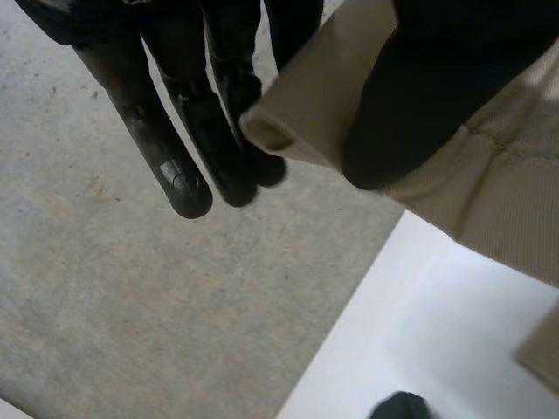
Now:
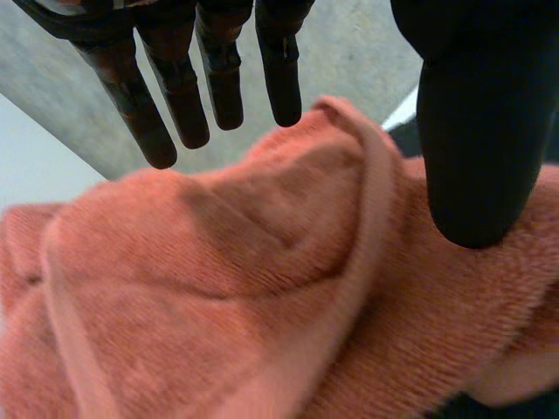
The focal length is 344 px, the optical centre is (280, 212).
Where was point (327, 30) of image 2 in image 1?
[258, 259]
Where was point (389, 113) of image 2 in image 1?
[334, 319]
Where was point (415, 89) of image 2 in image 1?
[355, 294]
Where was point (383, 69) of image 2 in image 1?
[320, 280]
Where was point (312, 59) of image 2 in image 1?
[249, 287]
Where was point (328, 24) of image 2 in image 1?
[259, 253]
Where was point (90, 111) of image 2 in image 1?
[56, 375]
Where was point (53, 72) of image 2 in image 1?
[22, 348]
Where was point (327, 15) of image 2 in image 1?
[256, 246]
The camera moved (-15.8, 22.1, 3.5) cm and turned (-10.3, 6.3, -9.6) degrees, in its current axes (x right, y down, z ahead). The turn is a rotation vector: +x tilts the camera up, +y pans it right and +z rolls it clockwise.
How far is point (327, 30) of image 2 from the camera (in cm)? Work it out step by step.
Match in image 1: (258, 259)
Lens distortion: small
With the camera's turn undone = (258, 259) rotated by (10.3, -6.3, 9.6) degrees = (218, 190)
Parallax in y = 190 - 30 = 160 px
Pixels from centre = 190 - 212 = -22 px
Depth = (focal length · move down - pixels from centre · move ahead) / parallax = (344 · 22.1 - (-22) · 3.5) / 160 = (7602.4 - (-77)) / 160 = 7679.4 / 160 = 48.0 cm
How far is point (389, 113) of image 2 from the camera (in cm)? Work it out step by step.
Match in image 1: (334, 319)
Lens distortion: small
With the camera's turn undone = (334, 319) rotated by (10.3, -6.3, 9.6) degrees = (282, 258)
Parallax in y = 258 - 113 = 145 px
Pixels from centre = 258 - 212 = 46 px
Depth = (focal length · move down - pixels from centre · move ahead) / parallax = (344 · 22.1 - 46 · 3.5) / 145 = (7602.4 - 161) / 145 = 7441.4 / 145 = 51.3 cm
